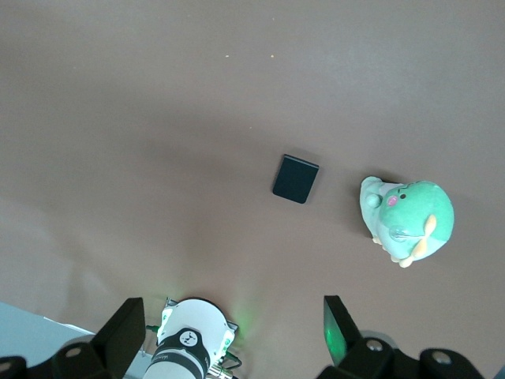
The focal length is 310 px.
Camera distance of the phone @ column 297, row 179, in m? 0.605 metres.
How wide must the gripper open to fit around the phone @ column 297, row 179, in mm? 73 millimetres.
